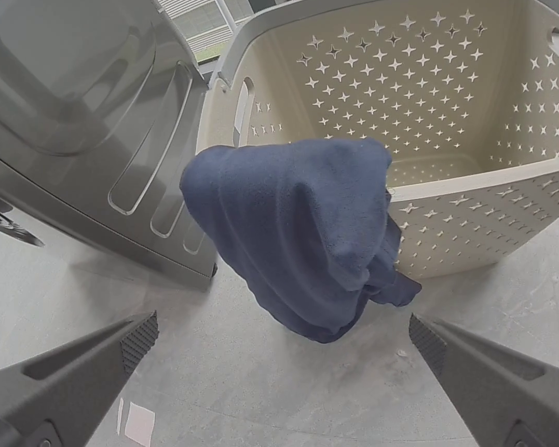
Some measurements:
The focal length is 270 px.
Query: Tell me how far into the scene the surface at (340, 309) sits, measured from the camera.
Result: 25.4 centimeters
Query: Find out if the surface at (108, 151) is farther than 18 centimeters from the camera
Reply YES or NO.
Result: YES
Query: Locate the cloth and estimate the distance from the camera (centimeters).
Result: (296, 230), 14.3 centimeters
